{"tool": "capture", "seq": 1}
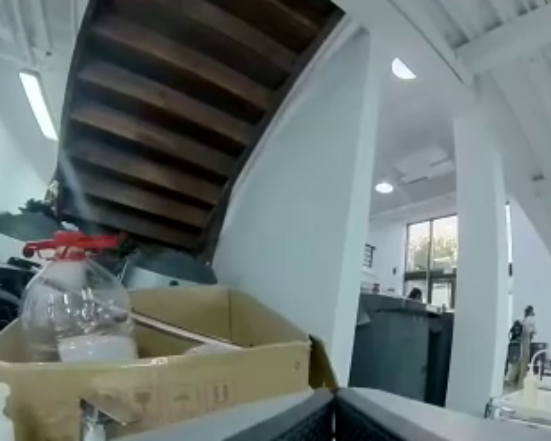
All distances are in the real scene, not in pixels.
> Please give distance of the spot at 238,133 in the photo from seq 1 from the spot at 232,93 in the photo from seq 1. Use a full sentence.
The direct distance between the spot at 238,133 in the photo from seq 1 and the spot at 232,93 in the photo from seq 1 works out to 1 foot.
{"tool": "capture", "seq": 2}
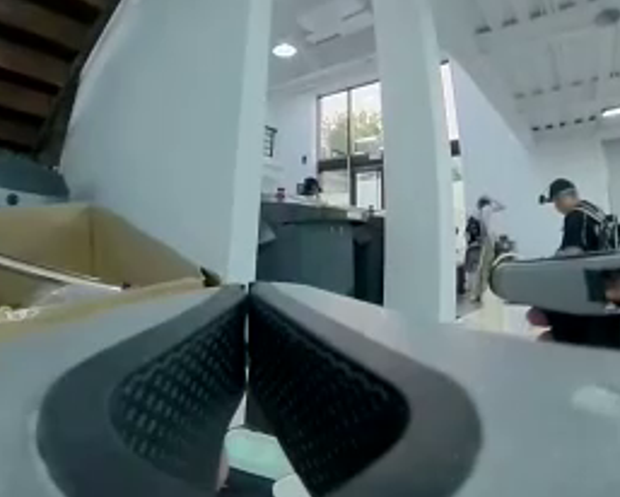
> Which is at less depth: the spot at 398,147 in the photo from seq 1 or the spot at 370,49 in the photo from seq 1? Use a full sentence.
Measured from the camera, the closer of the spot at 398,147 in the photo from seq 1 and the spot at 370,49 in the photo from seq 1 is the spot at 370,49 in the photo from seq 1.
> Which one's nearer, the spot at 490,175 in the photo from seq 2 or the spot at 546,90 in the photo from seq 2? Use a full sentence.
Of the spot at 490,175 in the photo from seq 2 and the spot at 546,90 in the photo from seq 2, the shallower in depth is the spot at 546,90 in the photo from seq 2.
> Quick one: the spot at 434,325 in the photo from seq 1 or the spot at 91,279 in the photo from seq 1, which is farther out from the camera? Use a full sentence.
Between the spot at 91,279 in the photo from seq 1 and the spot at 434,325 in the photo from seq 1, the object deeper in the scene is the spot at 434,325 in the photo from seq 1.
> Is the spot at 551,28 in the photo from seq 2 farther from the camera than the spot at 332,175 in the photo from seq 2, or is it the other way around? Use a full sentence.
Of the pair the spot at 551,28 in the photo from seq 2 and the spot at 332,175 in the photo from seq 2, the one farther out is the spot at 332,175 in the photo from seq 2.
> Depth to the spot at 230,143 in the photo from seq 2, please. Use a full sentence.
In camera coordinates, the spot at 230,143 in the photo from seq 2 has a depth of 3 feet.
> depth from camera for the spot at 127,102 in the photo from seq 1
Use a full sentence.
The spot at 127,102 in the photo from seq 1 has a depth from the camera of 5 feet.
